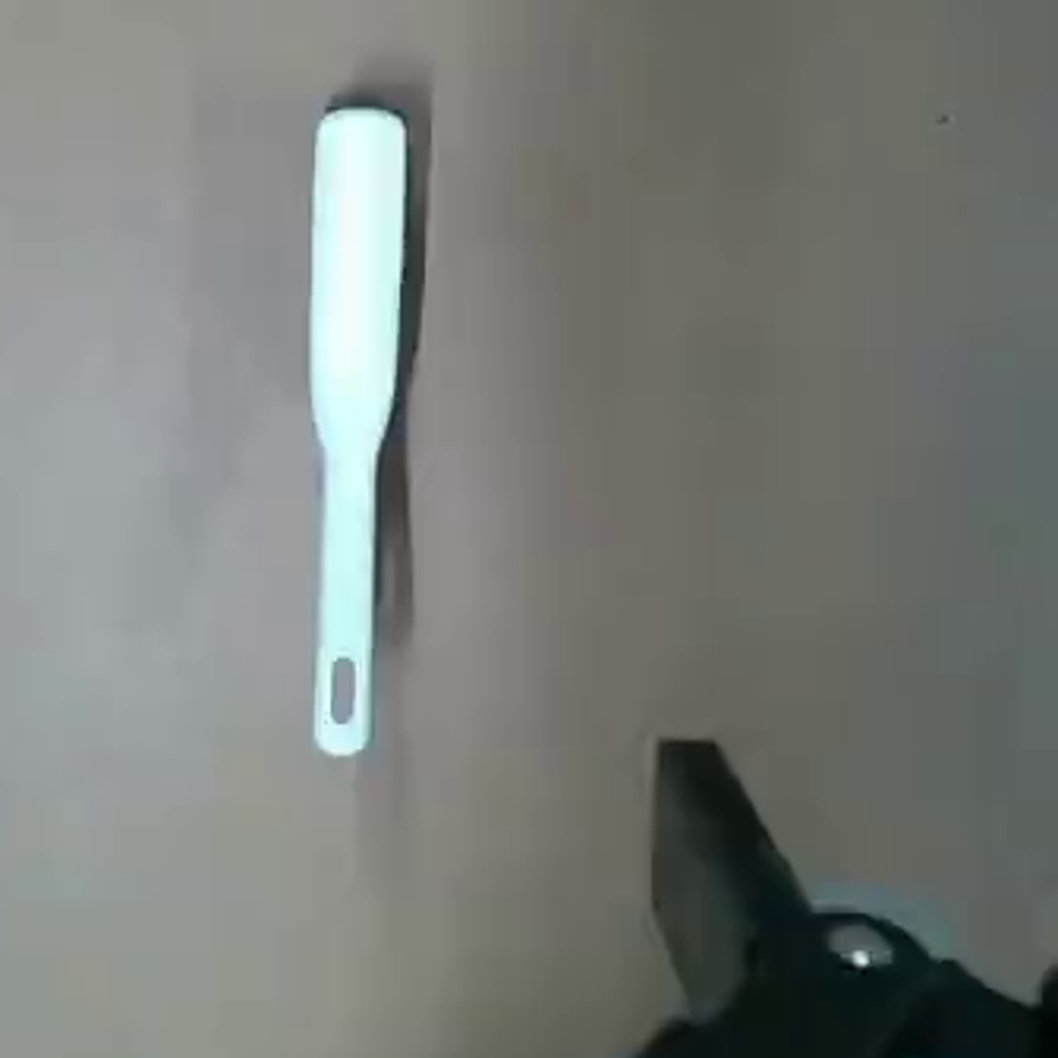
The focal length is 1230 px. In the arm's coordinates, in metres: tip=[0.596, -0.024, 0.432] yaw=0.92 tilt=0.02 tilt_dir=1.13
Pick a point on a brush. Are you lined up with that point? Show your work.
Brush: pixel (354, 417)
Spot straight below the gripper: (345, 372)
Gap right in the image ≈ 0.003 m
Gap up in the image ≈ -0.020 m
Image right, in the arm's axes = (cos(yaw), sin(yaw)) = (cos(0.92), sin(0.92)) = (0.606, 0.796)
Image up, in the arm's axes = (-sin(yaw), cos(yaw)) = (-0.796, 0.606)
Move = gap right · image right + gap up · image up = 0.003 · (0.606, 0.796) + (-0.020) · (-0.796, 0.606) = (0.018, -0.010) m
Target = tip + move = (0.596, -0.024) + (0.018, -0.010) = (0.614, -0.034) m
Distance to move = √(0.018² + (-0.010)²) = 0.021 m
Lined up (within 0.02 m)? 0.021 ≥ 0.02, so no
